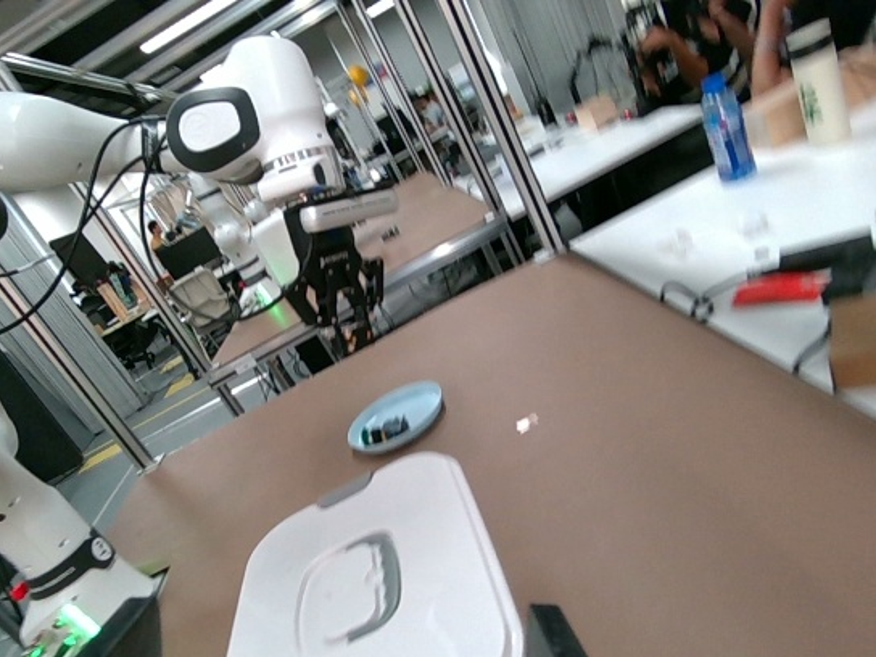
Q1. how much do we translate the arm in the plane at right angles to the fingers to target the box at (x=372, y=643)
In inches, please.
A1. 0.0 right, 5.9 down

Q2. if the hand moves 20 inches straight ahead, does it still fall short of the box at (x=372, y=643)
True or false?
A2. false

